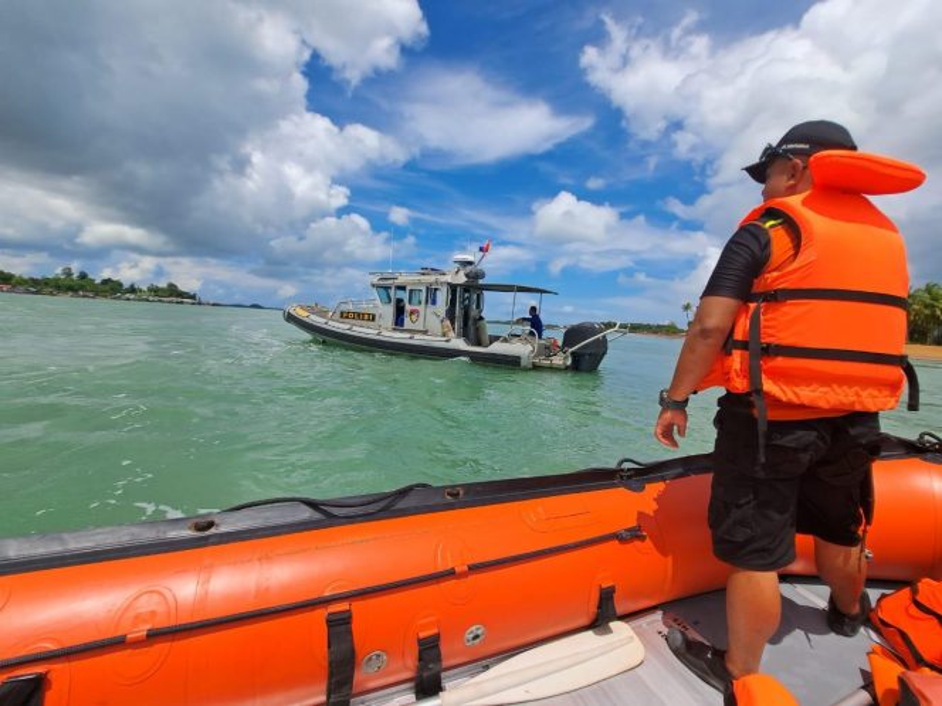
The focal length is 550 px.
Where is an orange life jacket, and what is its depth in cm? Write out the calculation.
Location: (830, 298)
Opposite edges: (762, 428), (870, 156)
Apparent size = √((870 - 762)² + (428 - 156)²) = 293 px
Real size ≈ 77.6 cm
Depth = focal length × real size / apparent size = 550 × 77.6 / 293 = 145.7 cm
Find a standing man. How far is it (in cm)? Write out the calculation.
Location: (795, 380)
Opposite edges: (748, 674), (833, 125)
Apparent size = √((833 - 748)² + (674 - 125)²) = 556 px
Real size ≈ 150.7 cm
Depth = focal length × real size / apparent size = 550 × 150.7 / 556 = 149.1 cm
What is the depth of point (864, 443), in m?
1.522
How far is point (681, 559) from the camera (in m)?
2.001
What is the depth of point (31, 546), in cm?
149.8
